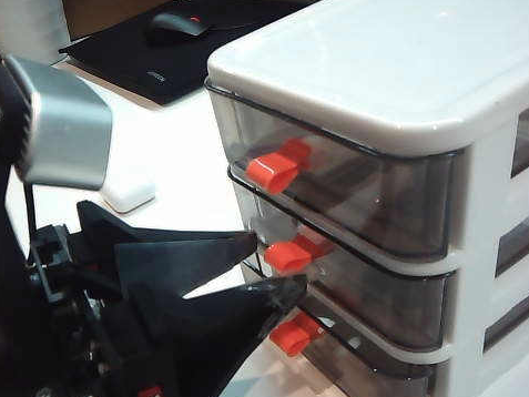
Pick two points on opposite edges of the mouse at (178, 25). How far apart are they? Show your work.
True size: about 4.5 cm
Endpoints: (178, 12), (178, 42)
Apparent size = 42 - 12 = 30 px
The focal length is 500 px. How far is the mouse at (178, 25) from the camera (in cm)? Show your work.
Distance from the camera = focal length * true size / apparent size = 500 * 4.5 / 30 = 75.0 cm
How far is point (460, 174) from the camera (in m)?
0.15
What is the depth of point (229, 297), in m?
0.19
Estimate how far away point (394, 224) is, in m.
0.17
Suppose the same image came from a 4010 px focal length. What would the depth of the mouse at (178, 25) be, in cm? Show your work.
Distance from the camera = focal length * true size / apparent size = 4010 * 4.5 / 30 = 601.5 cm
